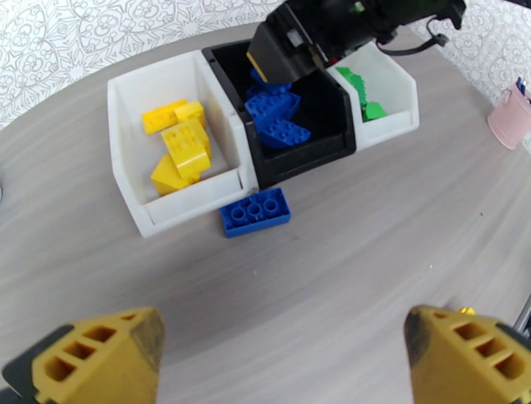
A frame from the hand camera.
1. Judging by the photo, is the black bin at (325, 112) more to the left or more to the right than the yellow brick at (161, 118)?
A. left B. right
B.
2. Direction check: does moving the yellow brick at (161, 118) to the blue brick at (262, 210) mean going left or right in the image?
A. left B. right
B.
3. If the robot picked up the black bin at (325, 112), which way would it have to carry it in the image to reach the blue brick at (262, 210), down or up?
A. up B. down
B.
